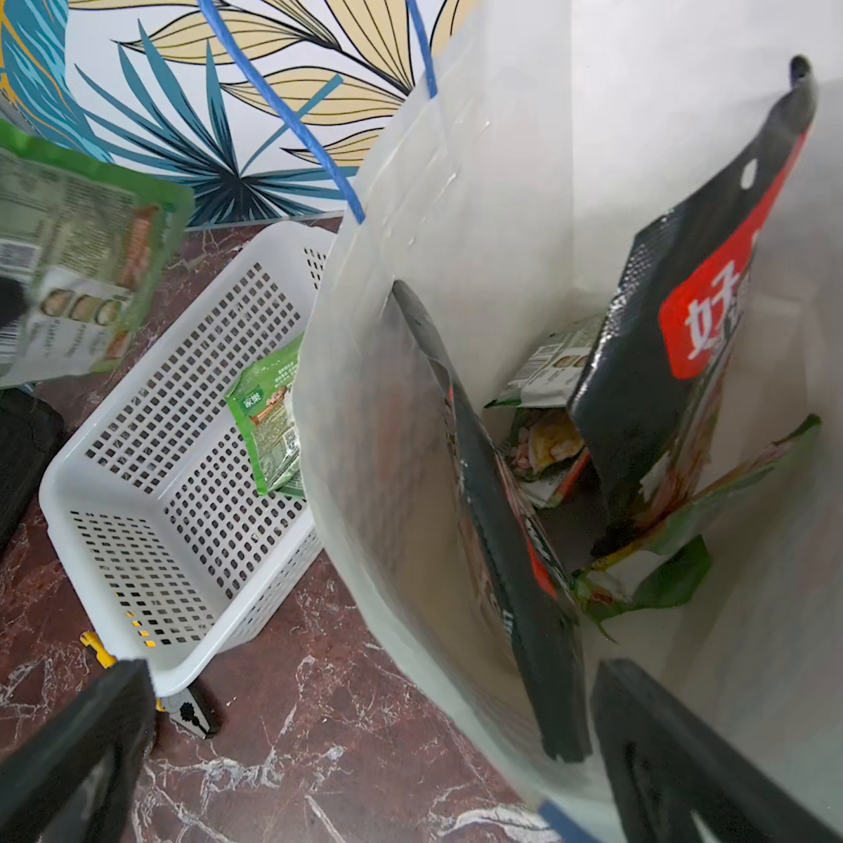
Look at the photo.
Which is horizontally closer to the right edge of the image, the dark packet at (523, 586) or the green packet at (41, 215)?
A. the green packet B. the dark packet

B

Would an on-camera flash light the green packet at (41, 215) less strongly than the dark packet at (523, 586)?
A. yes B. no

A

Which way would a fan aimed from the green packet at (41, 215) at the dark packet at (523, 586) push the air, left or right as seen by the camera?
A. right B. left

A

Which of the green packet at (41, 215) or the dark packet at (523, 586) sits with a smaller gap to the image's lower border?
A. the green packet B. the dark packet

B

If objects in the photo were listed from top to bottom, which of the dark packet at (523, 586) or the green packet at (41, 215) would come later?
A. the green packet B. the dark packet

B

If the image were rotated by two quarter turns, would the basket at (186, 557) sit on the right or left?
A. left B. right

B

